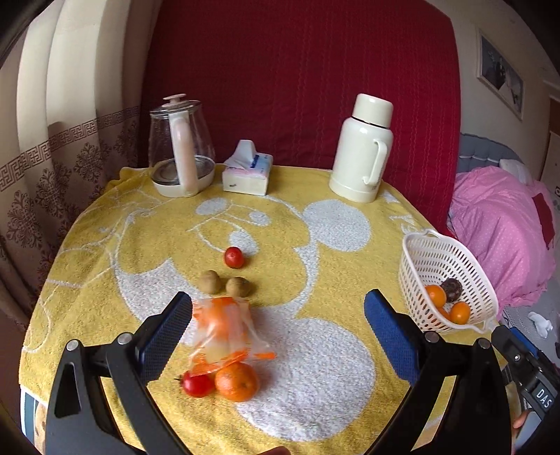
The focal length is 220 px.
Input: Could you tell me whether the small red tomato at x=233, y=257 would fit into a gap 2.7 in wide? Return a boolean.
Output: true
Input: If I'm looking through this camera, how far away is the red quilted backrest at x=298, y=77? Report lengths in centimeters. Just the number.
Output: 77.4
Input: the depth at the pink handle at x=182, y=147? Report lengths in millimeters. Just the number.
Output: 309
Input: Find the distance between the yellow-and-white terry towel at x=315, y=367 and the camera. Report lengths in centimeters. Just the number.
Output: 19.1
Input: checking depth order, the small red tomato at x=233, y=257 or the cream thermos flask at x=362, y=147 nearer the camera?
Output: small red tomato
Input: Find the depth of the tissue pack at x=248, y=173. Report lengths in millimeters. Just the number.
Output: 422
